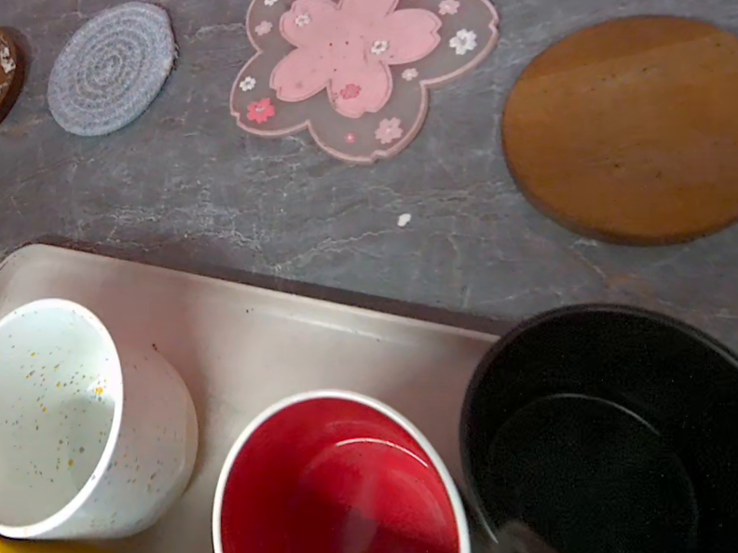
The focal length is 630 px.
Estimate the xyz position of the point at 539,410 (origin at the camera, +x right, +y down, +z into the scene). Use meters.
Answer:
(0.063, 0.049, 0.295)

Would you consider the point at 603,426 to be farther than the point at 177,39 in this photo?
No

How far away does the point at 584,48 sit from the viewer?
13.84 inches

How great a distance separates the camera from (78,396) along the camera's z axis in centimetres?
32.4

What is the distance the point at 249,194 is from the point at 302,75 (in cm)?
7.9

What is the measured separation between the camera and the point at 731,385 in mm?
219

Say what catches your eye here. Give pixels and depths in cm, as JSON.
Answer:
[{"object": "black cup", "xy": [644, 474], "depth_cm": 28.5}]

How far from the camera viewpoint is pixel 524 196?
340mm

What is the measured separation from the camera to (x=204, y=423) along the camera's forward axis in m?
0.322

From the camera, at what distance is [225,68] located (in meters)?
0.402

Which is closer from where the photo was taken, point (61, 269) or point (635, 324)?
point (635, 324)

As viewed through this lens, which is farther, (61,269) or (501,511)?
(61,269)

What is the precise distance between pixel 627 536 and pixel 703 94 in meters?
0.182

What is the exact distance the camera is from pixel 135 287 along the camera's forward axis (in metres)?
0.352

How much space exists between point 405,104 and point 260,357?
6.08 inches

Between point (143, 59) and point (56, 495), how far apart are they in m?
0.274

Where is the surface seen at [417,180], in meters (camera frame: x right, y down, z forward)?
(0.022, -0.049, 0.354)

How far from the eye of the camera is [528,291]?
32.6cm
